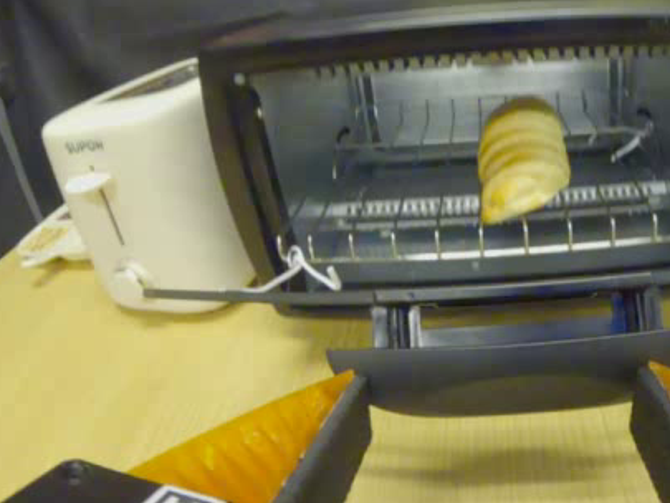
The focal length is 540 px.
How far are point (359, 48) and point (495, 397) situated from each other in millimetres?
170

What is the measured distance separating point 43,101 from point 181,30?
29.9 centimetres

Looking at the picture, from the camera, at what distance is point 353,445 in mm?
140

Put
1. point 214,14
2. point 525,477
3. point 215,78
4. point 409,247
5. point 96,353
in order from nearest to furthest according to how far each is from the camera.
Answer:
point 525,477 < point 215,78 < point 409,247 < point 96,353 < point 214,14

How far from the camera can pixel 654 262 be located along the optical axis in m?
0.265

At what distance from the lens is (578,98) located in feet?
1.281

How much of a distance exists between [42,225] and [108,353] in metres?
0.271

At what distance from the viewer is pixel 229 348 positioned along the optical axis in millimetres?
349

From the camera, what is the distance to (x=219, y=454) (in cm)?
11.4

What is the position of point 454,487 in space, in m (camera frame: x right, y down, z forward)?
(0.044, 0.122, 0.219)

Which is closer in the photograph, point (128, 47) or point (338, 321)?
point (338, 321)

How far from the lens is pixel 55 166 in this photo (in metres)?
0.339

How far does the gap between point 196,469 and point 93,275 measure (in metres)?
0.426

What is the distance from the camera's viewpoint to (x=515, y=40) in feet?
0.661

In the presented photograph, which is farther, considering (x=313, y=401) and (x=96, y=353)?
(x=96, y=353)

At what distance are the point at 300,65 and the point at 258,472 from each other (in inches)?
7.64

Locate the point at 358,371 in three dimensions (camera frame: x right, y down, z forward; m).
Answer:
(0.005, 0.042, 0.162)

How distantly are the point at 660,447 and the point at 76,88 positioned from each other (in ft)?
2.778

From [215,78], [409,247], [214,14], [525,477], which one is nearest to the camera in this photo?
[525,477]

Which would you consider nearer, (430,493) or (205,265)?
(430,493)

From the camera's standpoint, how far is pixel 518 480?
21.2cm

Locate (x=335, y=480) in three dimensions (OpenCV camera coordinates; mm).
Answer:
(-4, 65, 124)

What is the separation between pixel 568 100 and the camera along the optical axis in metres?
0.394
